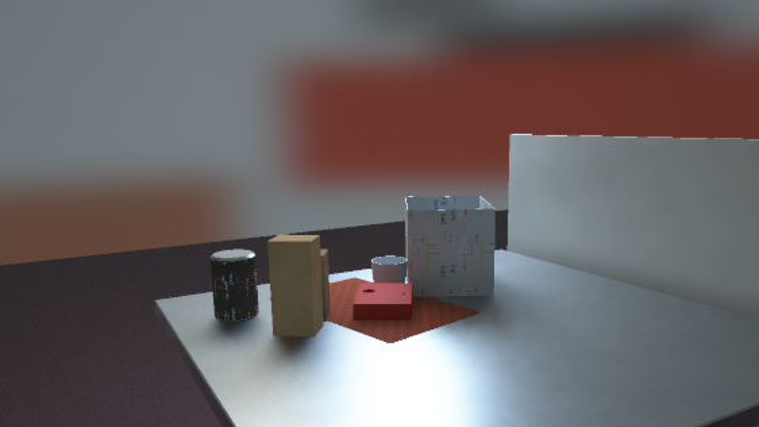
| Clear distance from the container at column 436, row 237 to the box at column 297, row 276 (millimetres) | 212 mm |
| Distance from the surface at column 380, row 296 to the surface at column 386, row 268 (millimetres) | 120 mm |
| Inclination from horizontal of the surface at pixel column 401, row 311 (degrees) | 88° |
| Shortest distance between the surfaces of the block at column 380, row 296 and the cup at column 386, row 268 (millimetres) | 31 mm |
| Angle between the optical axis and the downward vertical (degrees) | 81° |
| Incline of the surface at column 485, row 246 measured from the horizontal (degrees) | 90° |
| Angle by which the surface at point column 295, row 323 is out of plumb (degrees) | 0° |
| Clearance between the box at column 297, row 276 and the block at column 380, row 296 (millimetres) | 54 mm |
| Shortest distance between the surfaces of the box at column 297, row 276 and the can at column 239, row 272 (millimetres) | 63 mm |
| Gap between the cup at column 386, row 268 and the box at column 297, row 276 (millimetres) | 208 mm |
